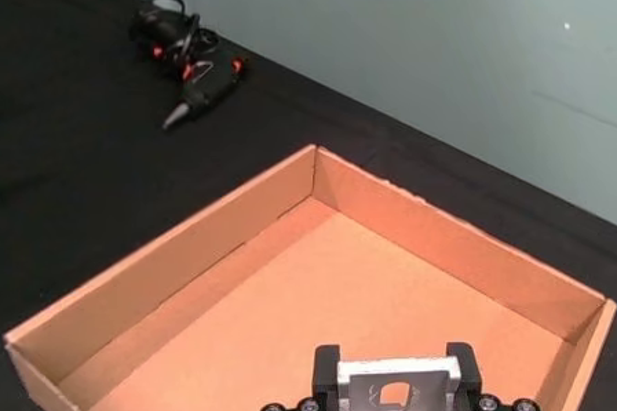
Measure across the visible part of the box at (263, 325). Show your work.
True size: about 25.6 cm
Edges: (18, 371), (557, 272)
Size in the image = sqrt((557 - 18)^2 + (371 - 272)^2) = 548 px
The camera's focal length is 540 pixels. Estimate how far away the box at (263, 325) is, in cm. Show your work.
Depth = focal length * true size / size in the image = 540 * 25.6 / 548 = 25.2 cm
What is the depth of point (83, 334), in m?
0.245
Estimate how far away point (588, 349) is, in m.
0.249
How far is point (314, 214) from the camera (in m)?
0.357
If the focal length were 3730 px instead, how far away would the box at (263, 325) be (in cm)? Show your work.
Depth = focal length * true size / size in the image = 3730 * 25.6 / 548 = 174.2 cm
